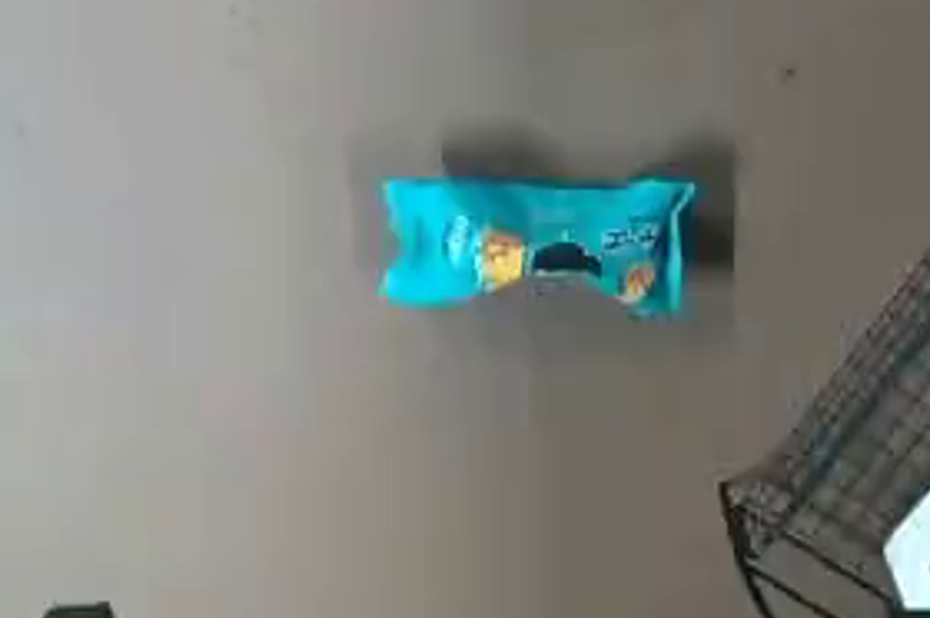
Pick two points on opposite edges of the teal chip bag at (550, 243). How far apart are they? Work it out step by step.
Physical span ~ 11.2 cm
Opposite edges: (395, 238), (680, 248)
Apparent span = sqrt((680 - 395)**2 + (248 - 238)**2) = 285 px
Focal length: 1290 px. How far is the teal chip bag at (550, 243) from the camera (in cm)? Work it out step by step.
Distance from the camera = focal length * physical span / apparent span = 1290 * 11.2 / 285 = 50.7 cm
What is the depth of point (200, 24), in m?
0.516
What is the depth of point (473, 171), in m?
0.531
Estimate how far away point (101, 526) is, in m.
0.569
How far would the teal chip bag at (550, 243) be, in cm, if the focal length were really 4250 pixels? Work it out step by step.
Distance from the camera = focal length * physical span / apparent span = 4250 * 11.2 / 285 = 167.0 cm
